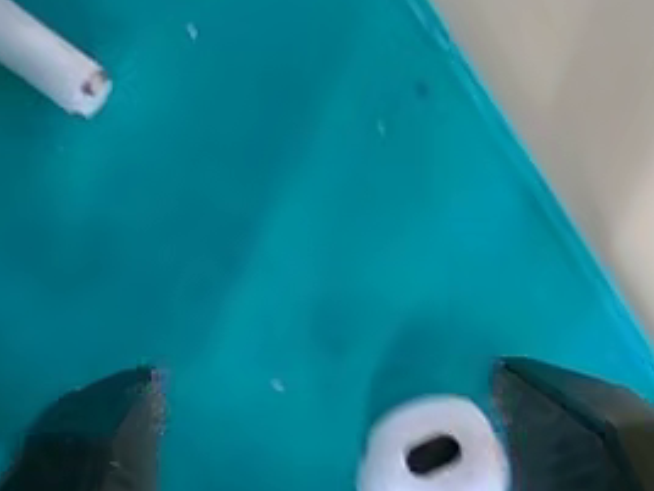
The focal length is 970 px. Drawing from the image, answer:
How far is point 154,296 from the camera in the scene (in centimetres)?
13.4

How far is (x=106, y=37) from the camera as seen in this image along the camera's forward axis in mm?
130

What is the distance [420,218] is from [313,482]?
41 mm

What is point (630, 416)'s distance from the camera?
0.257ft

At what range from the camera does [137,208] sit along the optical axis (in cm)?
13.3

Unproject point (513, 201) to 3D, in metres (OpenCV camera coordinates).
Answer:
(0.027, -0.006, 0.142)

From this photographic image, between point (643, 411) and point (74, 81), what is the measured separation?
0.257 feet

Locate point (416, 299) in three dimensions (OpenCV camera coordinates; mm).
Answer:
(13, 8, 140)

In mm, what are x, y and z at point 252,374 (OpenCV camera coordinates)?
(-11, 18, 136)

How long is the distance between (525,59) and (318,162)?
0.04 m

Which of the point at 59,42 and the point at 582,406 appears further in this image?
the point at 59,42

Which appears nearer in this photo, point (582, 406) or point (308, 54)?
point (582, 406)

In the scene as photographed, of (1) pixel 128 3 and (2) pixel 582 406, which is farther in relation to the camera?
(1) pixel 128 3

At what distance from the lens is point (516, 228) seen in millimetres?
142

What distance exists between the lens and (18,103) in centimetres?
12.8

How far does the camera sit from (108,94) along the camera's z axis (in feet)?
0.42

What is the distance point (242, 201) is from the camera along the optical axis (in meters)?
0.14

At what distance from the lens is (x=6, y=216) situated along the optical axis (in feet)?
0.42

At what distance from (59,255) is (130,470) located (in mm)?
60

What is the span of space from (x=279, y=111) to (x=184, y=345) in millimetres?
35

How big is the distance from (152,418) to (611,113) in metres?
0.09
